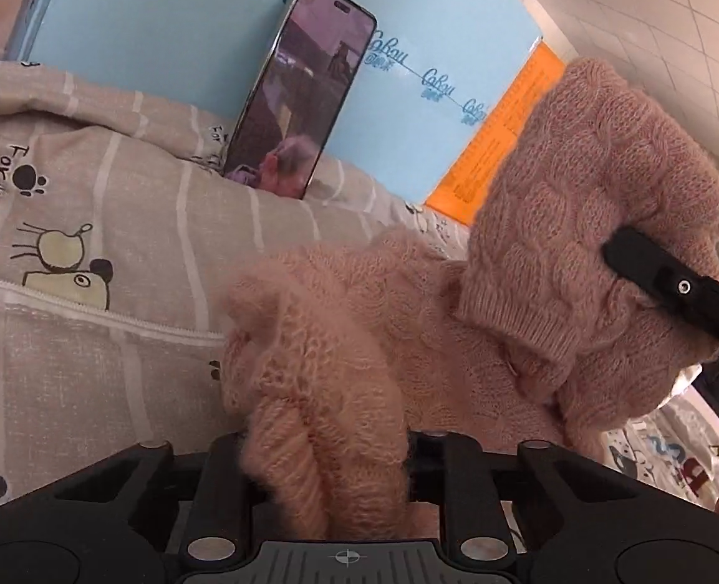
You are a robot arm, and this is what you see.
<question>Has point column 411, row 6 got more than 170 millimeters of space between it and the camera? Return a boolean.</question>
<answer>True</answer>
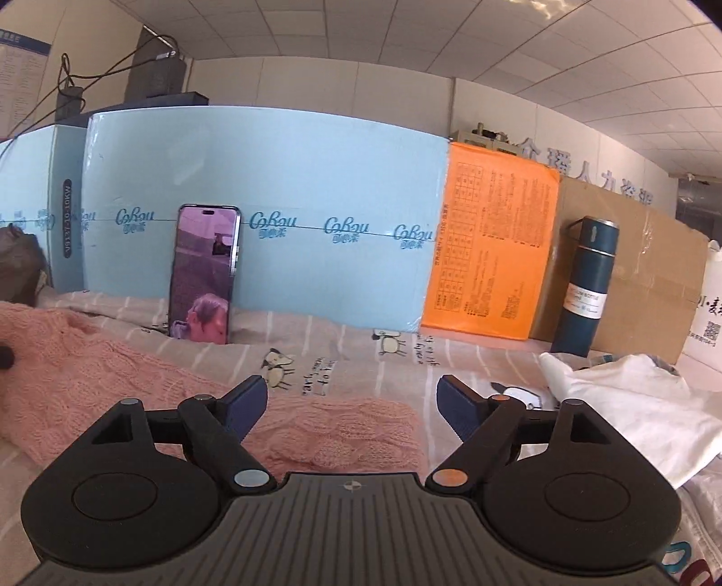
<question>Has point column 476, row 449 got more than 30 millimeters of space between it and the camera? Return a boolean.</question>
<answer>True</answer>
